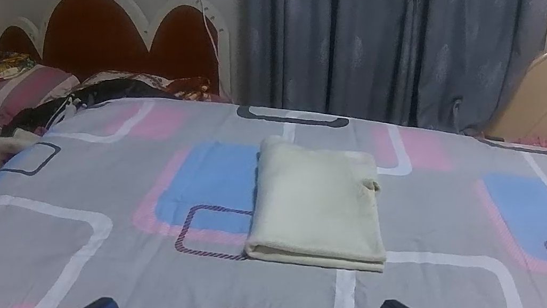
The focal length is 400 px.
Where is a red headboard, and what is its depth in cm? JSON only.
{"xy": [131, 38], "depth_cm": 168.8}
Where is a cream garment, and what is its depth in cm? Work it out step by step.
Pixel: (316, 206)
Opposite edges: (254, 196), (378, 215)
Size in the image = √((378 - 254)² + (215 - 196)²) = 125 px
Physical size ≈ 17.8 cm
Depth = focal length · physical size / size in the image = 400 · 17.8 / 125 = 57.0 cm
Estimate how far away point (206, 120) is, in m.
0.836
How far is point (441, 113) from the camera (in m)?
1.514
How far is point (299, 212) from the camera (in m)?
0.528
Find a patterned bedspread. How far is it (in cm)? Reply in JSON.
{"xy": [153, 273], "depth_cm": 46.7}
